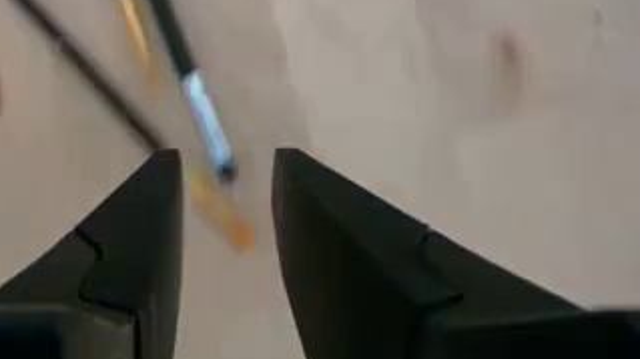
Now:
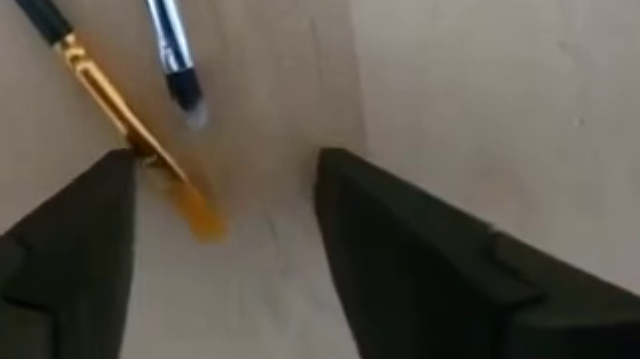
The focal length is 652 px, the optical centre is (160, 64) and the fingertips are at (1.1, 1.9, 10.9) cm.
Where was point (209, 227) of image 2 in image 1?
[244, 243]
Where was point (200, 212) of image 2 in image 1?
[239, 236]
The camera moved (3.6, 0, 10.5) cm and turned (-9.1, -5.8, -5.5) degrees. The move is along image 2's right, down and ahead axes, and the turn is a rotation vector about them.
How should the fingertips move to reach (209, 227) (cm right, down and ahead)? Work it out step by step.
In image 1: (244, 243)
Lens distortion: small
Corrected for the turn = (244, 243) rotated by (9.1, 5.8, 5.5) degrees = (296, 148)
Parallax in x = 296 - 209 = 87 px
Pixels from centre = 296 - 160 = 136 px
Depth = (focal length × move right - pixels from centre × move ahead) / parallax = (652 × 3.6 - 136 × 10.5) / 87 = (2347.2 - 1428) / 87 = 919.2 / 87 = 10.6 cm
Right of the camera = (x - centre x) × depth / focal length = (209 - 160) × 10.6 / 652 = 0.8 cm
Down from the camera = (y - centre y) × depth / focal length = (227 - 64) × 10.6 / 652 = 2.6 cm
From the fingertips = (right, down, depth) - fingertips = (0.8, 2.6, 10.6) - (1.1, 1.9, 10.9) = (-0.3, 0.7, -0.3) cm
If I closed now, would that point be between the fingertips? yes
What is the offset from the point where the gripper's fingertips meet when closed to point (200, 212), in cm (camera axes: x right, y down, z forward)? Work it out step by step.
In image 1: (239, 236)
Lens distortion: small
Corrected for the turn = (239, 236) rotated by (9.1, 5.8, 5.5) degrees = (292, 141)
Parallax in x = 292 - 200 = 92 px
Pixels from centre = 292 - 160 = 132 px
Depth = (focal length × move right - pixels from centre × move ahead) / parallax = (652 × 3.6 - 132 × 10.5) / 92 = (2347.2 - 1386) / 92 = 961.2 / 92 = 10.4 cm
Right of the camera = (x - centre x) × depth / focal length = (200 - 160) × 10.4 / 652 = 0.6 cm
Down from the camera = (y - centre y) × depth / focal length = (212 - 64) × 10.4 / 652 = 2.4 cm
From the fingertips = (right, down, depth) - fingertips = (0.6, 2.4, 10.4) - (1.1, 1.9, 10.9) = (-0.5, 0.5, -0.5) cm
If I closed now, would that point be between the fingertips? yes
